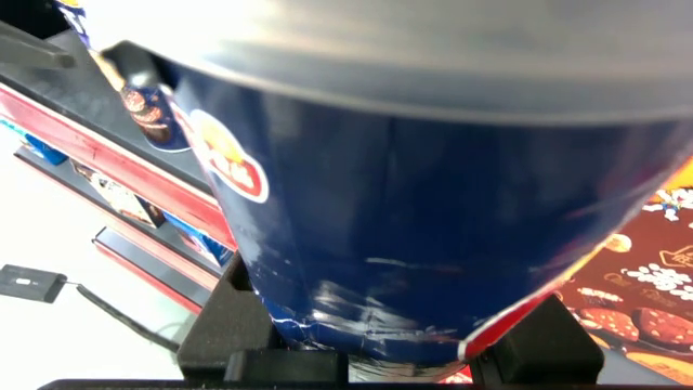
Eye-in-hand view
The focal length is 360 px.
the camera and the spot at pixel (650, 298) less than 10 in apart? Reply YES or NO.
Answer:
YES
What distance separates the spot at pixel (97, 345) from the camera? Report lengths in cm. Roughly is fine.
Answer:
108 cm
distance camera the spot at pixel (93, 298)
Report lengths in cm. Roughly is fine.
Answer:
114 cm
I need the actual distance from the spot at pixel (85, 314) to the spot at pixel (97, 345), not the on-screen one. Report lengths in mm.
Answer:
115 mm
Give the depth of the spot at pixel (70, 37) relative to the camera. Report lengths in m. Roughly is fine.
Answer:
0.41 m
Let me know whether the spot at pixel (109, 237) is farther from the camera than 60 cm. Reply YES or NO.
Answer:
YES
